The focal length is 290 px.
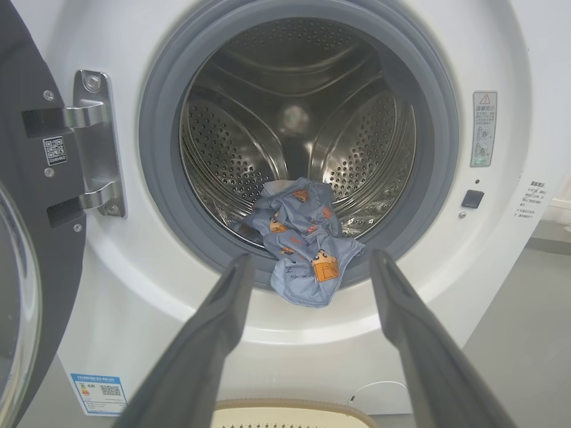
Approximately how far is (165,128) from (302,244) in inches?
9.06

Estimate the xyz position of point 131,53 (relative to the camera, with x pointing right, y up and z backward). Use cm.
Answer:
(-13.1, 13.8, -25.4)

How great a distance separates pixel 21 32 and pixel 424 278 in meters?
0.459

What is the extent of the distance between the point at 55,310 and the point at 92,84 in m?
0.197

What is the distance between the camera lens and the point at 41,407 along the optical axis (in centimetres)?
47.0

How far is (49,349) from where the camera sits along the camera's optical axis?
10.60 inches

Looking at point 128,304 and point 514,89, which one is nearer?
point 514,89

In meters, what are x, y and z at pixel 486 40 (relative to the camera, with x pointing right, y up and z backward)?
(0.188, 0.163, -0.242)

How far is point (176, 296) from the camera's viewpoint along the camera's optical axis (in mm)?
380

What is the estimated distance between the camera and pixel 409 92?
28.5 centimetres

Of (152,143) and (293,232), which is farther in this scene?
(293,232)

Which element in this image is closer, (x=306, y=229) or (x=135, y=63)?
(x=135, y=63)

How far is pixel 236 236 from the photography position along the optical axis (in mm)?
418

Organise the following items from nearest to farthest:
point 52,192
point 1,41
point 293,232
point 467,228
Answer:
point 1,41 < point 52,192 < point 467,228 < point 293,232

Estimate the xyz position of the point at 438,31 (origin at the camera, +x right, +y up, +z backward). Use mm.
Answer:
(139, 167, -242)

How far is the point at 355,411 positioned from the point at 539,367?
0.586 m

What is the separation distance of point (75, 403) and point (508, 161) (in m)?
0.692

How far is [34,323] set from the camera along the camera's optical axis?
162mm

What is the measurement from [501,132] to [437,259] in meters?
0.174

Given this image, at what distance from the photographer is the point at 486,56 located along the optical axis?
0.250m

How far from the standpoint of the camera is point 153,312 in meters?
0.368

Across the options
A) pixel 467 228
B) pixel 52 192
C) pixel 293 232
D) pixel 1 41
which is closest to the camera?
pixel 1 41

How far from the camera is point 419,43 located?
0.244m
